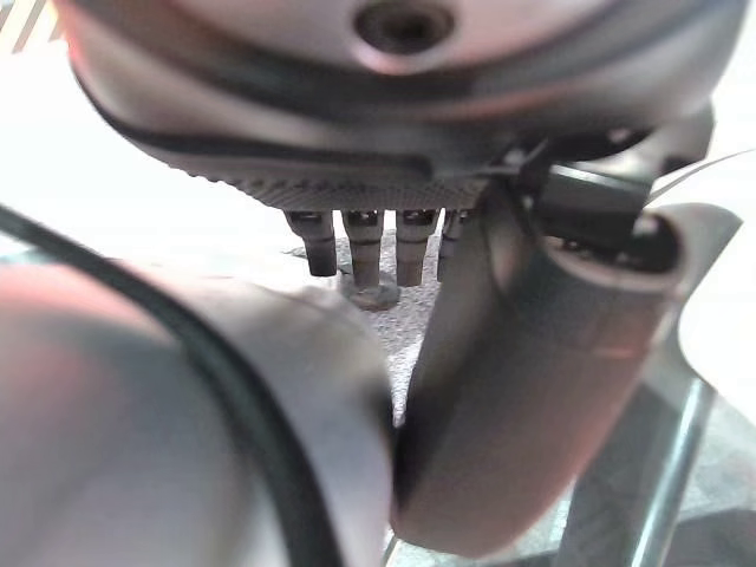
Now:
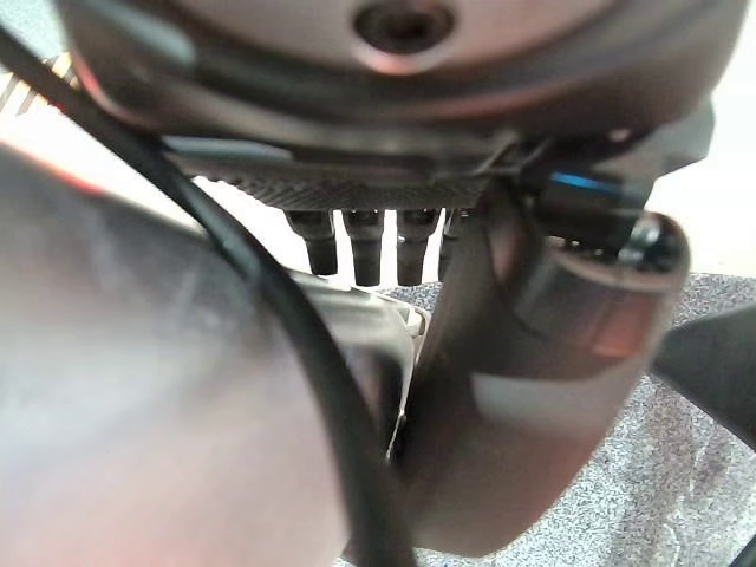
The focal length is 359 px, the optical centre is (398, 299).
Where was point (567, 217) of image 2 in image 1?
on the gripper
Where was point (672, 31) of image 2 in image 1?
on the gripper
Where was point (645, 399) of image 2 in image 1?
hidden
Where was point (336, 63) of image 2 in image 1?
on the gripper
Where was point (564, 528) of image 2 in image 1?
hidden
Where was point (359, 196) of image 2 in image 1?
on the gripper
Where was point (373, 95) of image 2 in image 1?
on the gripper
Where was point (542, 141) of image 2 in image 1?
on the gripper
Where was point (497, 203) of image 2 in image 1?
on the gripper
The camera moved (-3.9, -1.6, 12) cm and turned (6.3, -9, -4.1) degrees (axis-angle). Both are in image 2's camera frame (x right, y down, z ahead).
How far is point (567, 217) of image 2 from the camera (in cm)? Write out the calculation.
Match in image 1: it moves with the camera, so can't triangulate
Depth by eye ≈ 5.6 cm
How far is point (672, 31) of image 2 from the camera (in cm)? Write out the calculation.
Match in image 1: it moves with the camera, so can't triangulate
Depth by eye ≈ 4.1 cm
